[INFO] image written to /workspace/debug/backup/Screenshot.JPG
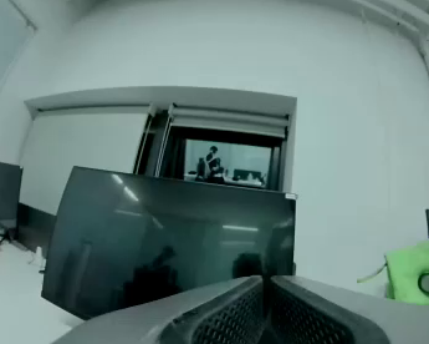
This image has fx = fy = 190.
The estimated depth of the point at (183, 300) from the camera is 3.1 inches.
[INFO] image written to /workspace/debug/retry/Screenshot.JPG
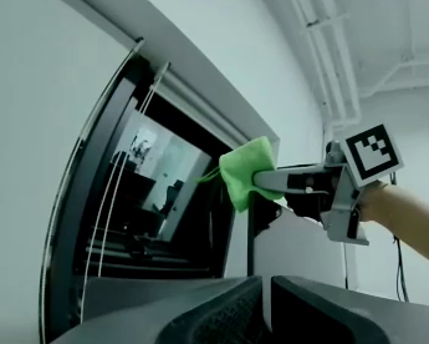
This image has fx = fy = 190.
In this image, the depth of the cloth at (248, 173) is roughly 10.7 inches.
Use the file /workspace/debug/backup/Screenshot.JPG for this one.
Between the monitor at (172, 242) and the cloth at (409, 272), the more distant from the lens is the monitor.
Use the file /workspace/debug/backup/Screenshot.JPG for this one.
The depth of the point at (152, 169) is 46.0 inches.
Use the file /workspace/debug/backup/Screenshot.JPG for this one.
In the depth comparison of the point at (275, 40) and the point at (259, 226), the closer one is the point at (259, 226).
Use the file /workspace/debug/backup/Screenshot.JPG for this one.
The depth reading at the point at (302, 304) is 2.7 inches.
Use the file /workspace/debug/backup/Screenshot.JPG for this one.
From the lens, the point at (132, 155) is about 44.3 inches away.
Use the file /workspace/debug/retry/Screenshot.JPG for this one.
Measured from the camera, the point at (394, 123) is 66.2 inches away.
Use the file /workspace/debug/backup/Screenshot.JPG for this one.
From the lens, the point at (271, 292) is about 3.7 inches away.
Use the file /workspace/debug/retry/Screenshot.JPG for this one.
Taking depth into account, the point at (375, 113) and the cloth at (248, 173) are 110.1 inches apart.
